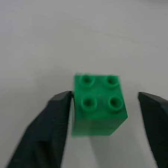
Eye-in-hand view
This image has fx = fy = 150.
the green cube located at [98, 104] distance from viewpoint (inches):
4
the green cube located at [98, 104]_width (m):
0.03
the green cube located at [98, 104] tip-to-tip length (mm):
44
